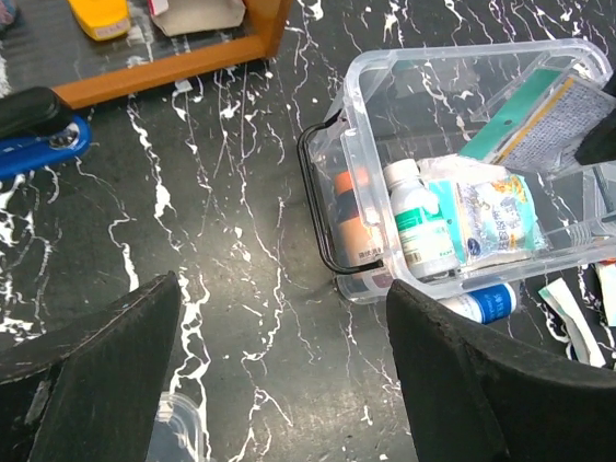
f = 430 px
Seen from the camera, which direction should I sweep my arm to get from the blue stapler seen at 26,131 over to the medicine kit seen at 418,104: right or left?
right
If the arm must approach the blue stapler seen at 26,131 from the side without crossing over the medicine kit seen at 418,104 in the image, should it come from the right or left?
left
